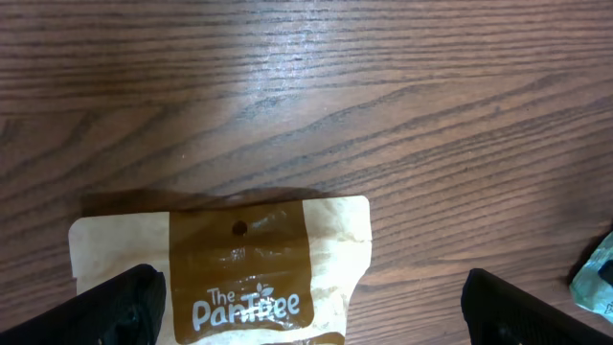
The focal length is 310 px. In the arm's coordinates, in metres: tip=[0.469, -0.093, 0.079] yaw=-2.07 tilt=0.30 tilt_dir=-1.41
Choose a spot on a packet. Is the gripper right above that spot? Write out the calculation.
Packet: at (262, 264)
Spot straight below the gripper: (270, 193)
Error right in the picture: about -0.007 m
Error up in the picture: about -0.029 m
Picture right, in the arm's axes = (cos(yaw), sin(yaw)) = (cos(-2.07), sin(-2.07)) = (-0.479, -0.878)
Picture up, in the arm's axes = (-sin(yaw), cos(yaw)) = (0.878, -0.479)
Move = error right * picture right + error up * picture up = -0.007 * (-0.479, -0.878) + (-0.029) * (0.878, -0.479) = (-0.022, 0.020) m
New position = tip + move = (0.469, -0.093) + (-0.022, 0.020) = (0.447, -0.073) m
Length of the move = sqrt((-0.022)^2 + 0.020^2) = 0.030 m
Lined up (within 0.02 m)? 0.030 >= 0.02, so no
